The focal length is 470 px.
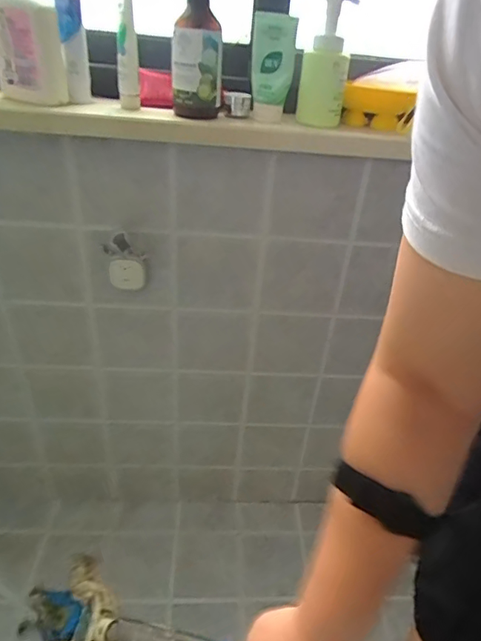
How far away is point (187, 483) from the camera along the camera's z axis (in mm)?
1112

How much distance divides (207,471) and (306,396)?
0.337 metres

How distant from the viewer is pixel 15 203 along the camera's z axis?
2.344 ft

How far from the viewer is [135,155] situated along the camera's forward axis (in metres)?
0.657

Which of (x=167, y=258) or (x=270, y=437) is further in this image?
(x=270, y=437)

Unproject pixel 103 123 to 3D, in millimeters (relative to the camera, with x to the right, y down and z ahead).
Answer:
(-180, -260, 619)

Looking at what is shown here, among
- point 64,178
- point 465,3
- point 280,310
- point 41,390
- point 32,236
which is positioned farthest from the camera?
point 41,390

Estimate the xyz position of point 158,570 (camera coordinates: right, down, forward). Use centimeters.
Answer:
(-17.7, 54.4, 101.6)

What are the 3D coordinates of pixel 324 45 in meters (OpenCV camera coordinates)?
(0.117, -0.381, 0.644)

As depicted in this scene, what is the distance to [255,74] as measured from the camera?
0.651 meters

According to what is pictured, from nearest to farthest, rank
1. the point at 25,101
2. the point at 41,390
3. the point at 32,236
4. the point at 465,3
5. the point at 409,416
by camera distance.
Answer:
the point at 465,3 → the point at 409,416 → the point at 25,101 → the point at 32,236 → the point at 41,390

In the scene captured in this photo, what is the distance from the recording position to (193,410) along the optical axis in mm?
973

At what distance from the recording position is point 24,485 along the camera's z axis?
3.589 ft

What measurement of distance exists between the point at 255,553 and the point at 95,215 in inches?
31.85

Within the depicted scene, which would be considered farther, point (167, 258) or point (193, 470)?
point (193, 470)

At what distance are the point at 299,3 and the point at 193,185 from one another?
0.997ft

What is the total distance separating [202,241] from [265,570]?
0.743 meters

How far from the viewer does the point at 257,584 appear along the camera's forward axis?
3.295 ft

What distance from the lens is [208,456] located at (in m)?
1.054

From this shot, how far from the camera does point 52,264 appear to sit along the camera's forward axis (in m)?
0.776

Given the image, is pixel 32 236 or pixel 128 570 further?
pixel 128 570

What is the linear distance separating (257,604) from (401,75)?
1.020m

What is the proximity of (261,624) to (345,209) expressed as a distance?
1.859 ft
